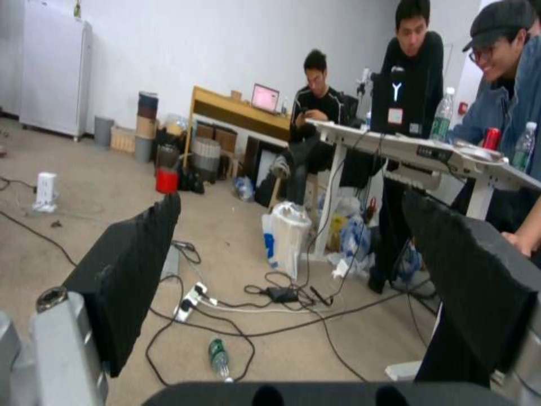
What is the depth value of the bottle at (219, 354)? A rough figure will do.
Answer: ~92 centimeters.
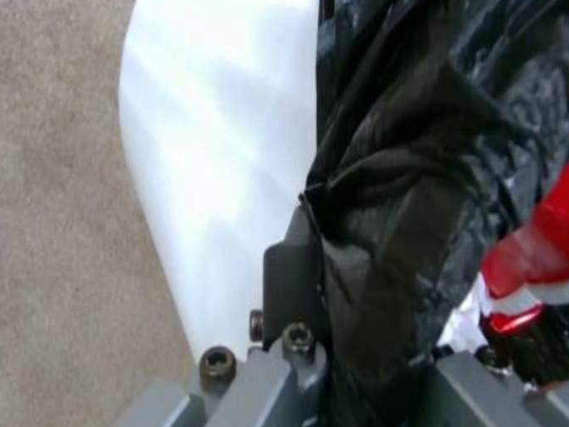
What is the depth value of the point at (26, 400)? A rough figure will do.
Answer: ~41 centimeters.
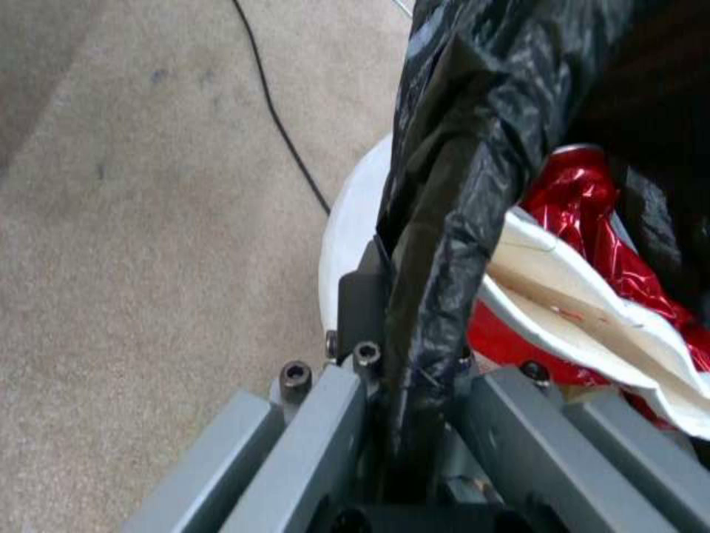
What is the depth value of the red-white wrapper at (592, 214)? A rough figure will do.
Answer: ~19 centimeters.
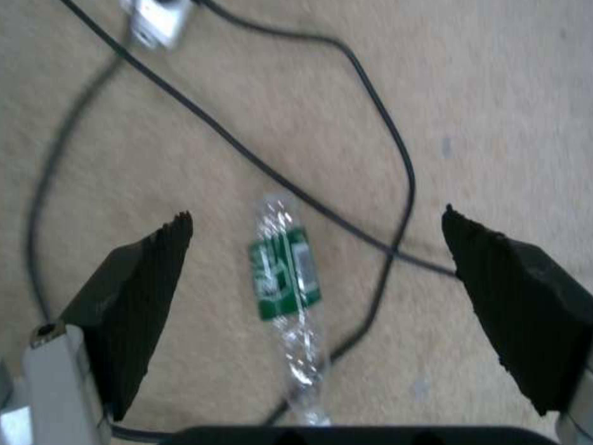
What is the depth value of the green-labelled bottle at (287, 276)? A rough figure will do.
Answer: ~26 centimeters.
